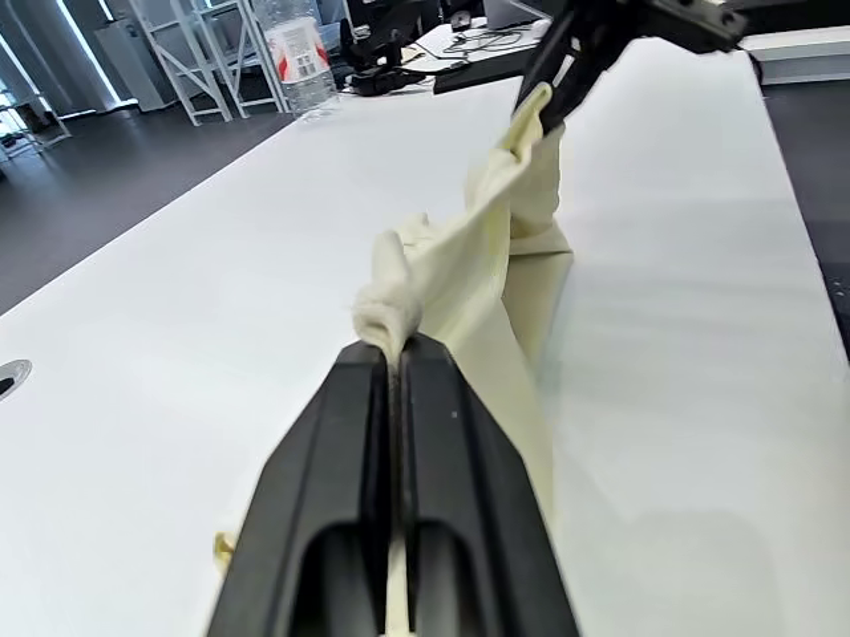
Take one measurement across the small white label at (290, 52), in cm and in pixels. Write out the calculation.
Real span ≈ 8.1 cm
Edge pixels: (274, 58), (320, 42)
Span in pixels = √((320 - 274)² + (58 - 42)²) = 49 px
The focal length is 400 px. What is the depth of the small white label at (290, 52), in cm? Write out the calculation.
Depth = focal length · real span / span in pixels = 400 · 8.1 / 49 = 66.1 cm
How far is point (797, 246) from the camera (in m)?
0.278
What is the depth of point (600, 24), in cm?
20.5
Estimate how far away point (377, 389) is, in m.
0.071
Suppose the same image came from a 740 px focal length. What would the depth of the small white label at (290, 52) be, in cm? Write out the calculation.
Depth = focal length · real span / span in pixels = 740 · 8.1 / 49 = 122.3 cm
